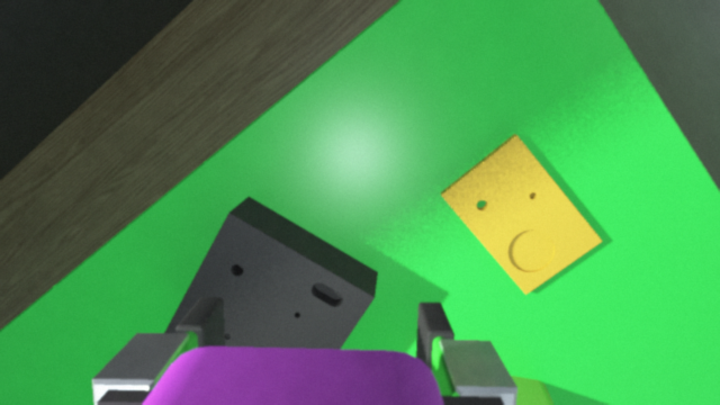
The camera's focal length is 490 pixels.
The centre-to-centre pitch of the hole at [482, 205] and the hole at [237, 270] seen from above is 9.1 inches.
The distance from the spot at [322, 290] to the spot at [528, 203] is 8.3 inches.
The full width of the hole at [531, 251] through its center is 1.7 inches.
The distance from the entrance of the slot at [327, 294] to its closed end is 0.6 inches.
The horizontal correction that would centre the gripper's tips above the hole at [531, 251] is 6.9 inches.
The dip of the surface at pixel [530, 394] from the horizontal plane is 90°.
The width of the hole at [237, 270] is 0.5 inches.
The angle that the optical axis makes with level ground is 74°.
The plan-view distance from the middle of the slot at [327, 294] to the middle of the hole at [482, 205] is 6.4 inches.
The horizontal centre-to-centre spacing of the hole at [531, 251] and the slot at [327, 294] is 7.7 inches.
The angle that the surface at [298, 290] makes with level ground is 0°.
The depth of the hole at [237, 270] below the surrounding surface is 0.8 inches.
